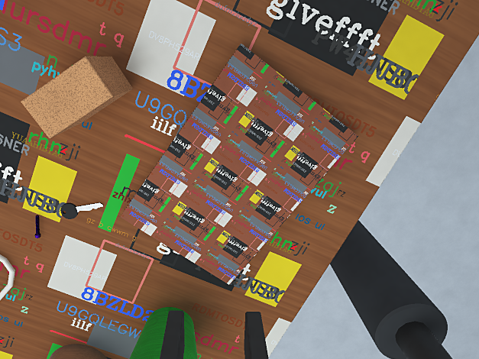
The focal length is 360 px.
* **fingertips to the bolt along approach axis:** 25.0 centimeters
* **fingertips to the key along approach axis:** 25.2 centimeters
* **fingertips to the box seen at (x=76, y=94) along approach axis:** 17.5 centimeters
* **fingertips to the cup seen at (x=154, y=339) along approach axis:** 19.2 centimeters
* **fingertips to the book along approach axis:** 24.3 centimeters
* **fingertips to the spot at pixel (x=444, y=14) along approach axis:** 25.8 centimeters
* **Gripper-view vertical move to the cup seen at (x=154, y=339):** down
